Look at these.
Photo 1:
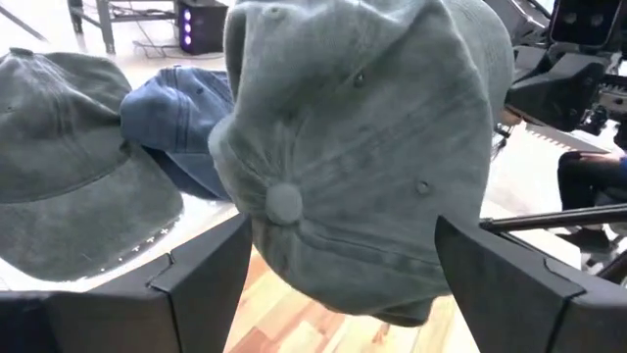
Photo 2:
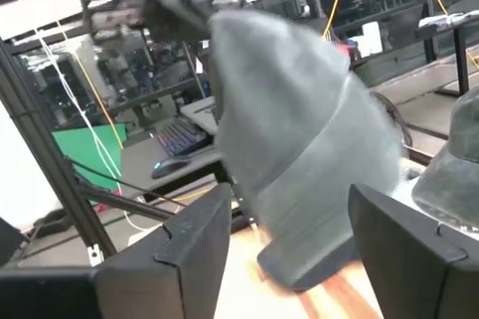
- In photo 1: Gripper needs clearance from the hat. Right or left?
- right
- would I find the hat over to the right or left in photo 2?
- right
